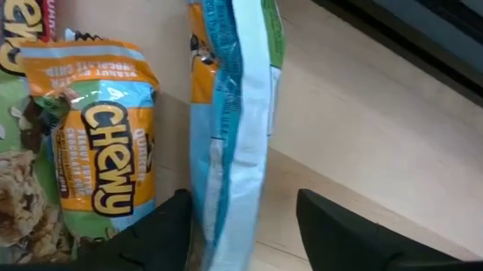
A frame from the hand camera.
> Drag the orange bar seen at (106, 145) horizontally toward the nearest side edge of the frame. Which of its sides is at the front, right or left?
left
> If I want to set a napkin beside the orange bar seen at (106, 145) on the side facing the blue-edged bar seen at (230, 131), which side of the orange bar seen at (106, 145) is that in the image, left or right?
right
